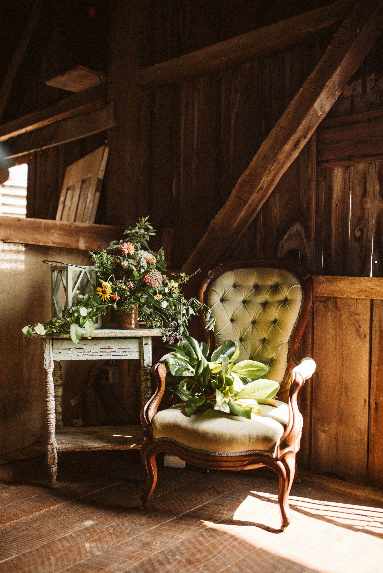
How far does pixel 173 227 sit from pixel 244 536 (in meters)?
1.85

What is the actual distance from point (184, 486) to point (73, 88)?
2.83m

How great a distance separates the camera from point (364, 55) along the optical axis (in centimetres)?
214

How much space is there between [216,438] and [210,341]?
2.28ft

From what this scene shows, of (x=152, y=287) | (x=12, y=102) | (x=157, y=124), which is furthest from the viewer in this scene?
(x=12, y=102)

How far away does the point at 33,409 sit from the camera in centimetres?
268

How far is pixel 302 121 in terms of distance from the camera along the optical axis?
218cm

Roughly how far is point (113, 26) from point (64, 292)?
1895 mm

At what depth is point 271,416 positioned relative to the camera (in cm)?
183

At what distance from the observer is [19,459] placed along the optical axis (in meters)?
2.46

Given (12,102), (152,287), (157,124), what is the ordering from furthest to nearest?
(12,102) → (157,124) → (152,287)

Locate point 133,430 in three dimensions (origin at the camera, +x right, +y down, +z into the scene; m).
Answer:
(-0.32, 0.80, 2.43)

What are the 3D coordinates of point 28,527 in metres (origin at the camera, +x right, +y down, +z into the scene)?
(-0.67, 0.99, 1.81)

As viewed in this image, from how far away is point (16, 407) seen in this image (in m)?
2.58

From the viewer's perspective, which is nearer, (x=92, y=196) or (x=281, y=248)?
(x=281, y=248)

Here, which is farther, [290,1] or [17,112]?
[17,112]

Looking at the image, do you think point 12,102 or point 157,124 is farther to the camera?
point 12,102

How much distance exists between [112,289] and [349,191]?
4.27ft

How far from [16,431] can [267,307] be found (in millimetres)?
1636

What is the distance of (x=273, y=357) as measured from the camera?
7.16ft

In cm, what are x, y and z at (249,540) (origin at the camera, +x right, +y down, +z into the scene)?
(23, 101, 175)

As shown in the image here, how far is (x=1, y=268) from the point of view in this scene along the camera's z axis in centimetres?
249

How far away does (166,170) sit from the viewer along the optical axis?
293 cm
